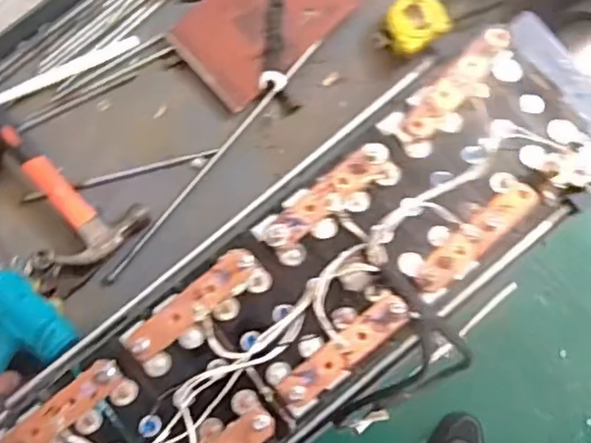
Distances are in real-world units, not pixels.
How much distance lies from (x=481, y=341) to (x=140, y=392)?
1.169 m

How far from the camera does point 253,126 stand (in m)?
0.791

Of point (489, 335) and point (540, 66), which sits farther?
point (489, 335)

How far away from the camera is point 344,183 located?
46.9cm

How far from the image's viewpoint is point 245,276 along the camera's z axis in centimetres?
45.6

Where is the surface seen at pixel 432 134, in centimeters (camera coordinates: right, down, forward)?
(10.1, -6.4, 48.4)

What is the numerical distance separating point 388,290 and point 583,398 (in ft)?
3.992

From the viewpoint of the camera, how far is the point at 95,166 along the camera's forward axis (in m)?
0.761

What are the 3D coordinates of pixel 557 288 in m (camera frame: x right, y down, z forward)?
(0.594, 0.157, 1.495)

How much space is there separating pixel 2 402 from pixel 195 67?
0.474 metres

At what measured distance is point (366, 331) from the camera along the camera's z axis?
45.1 centimetres

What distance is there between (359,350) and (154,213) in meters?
0.378

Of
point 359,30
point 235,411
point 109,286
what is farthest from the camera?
point 359,30

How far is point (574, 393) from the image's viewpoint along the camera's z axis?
146.7cm

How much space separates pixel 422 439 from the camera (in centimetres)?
141.6

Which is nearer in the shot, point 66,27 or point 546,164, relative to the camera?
point 546,164

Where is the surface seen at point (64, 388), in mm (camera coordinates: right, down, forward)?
(-161, 117, 422)

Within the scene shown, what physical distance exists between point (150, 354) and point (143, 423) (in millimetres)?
52

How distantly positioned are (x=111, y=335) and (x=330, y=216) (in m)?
0.181

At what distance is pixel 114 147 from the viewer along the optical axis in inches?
30.48

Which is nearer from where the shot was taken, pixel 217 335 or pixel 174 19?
pixel 217 335

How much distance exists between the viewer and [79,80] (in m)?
0.790

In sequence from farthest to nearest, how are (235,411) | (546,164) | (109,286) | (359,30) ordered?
(359,30) > (109,286) > (546,164) > (235,411)
